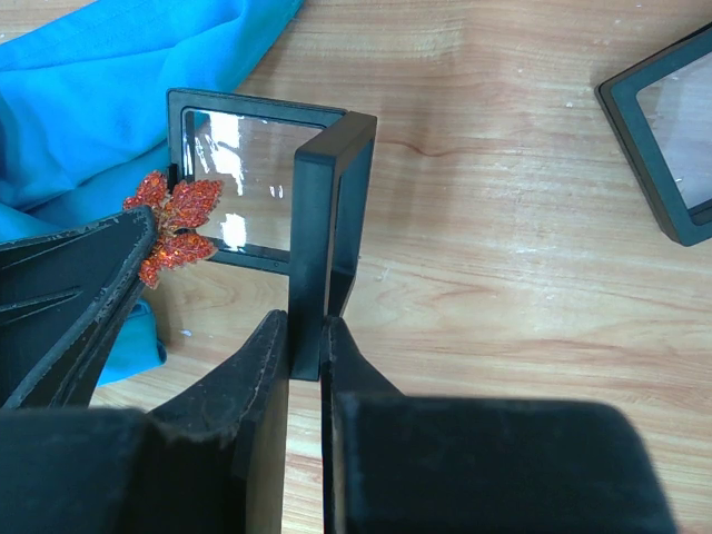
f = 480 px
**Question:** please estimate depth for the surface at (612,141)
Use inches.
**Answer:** 7.8 inches.

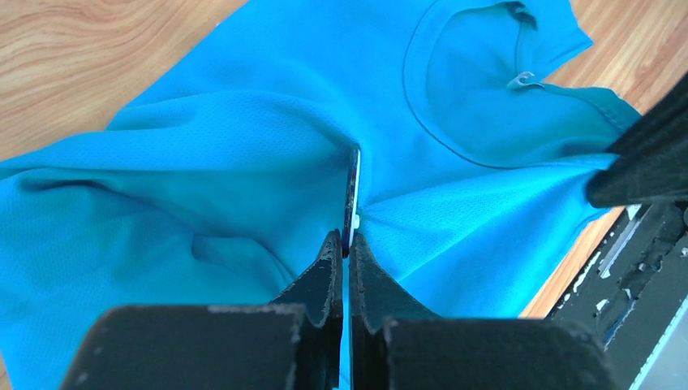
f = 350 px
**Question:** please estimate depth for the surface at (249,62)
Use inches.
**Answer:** 7.4 inches.

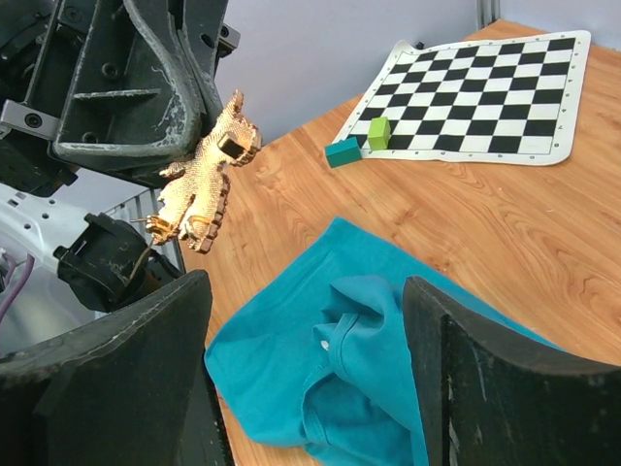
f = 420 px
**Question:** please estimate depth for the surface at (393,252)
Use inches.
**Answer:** 18.7 inches.

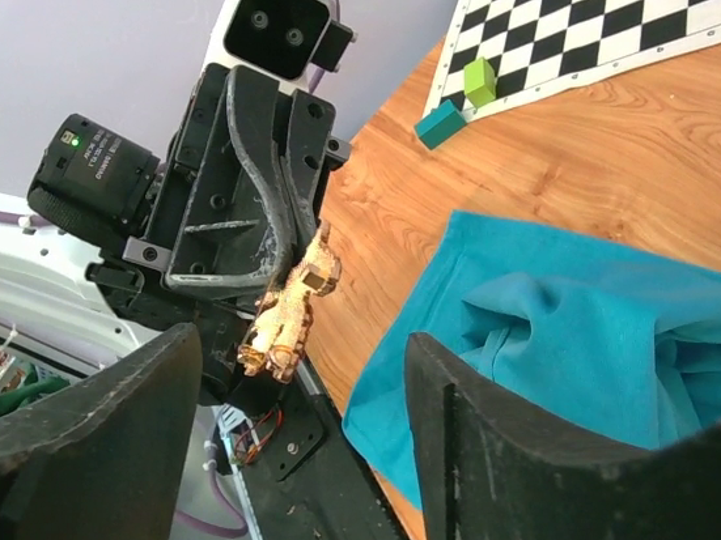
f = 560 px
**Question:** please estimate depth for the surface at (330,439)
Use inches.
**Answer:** 20.4 inches.

